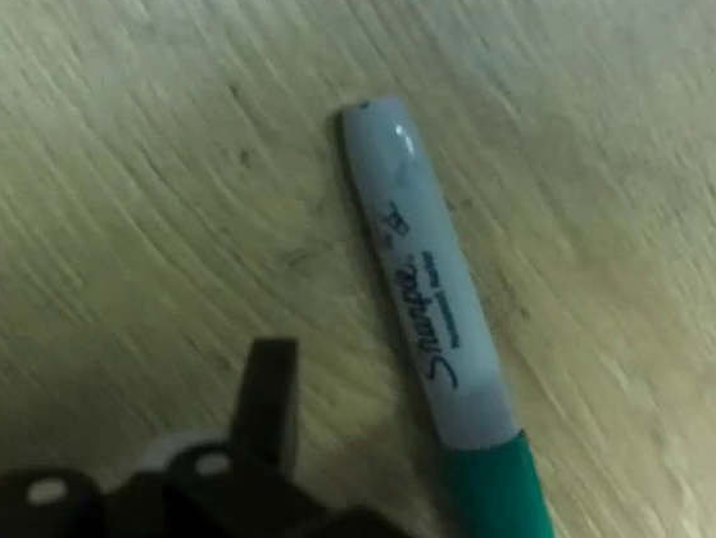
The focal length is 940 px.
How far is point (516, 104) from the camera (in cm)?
23.8
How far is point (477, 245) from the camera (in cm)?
24.2
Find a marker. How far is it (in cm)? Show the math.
Pixel: (492, 475)
Edges: (411, 356), (488, 332)
Span in the image = sqrt((488 - 411)^2 + (356 - 332)^2) = 81 px
True span: about 2.0 cm
Depth = focal length * true span / span in the image = 940 * 2.0 / 81 = 23.2 cm
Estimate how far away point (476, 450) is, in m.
0.236
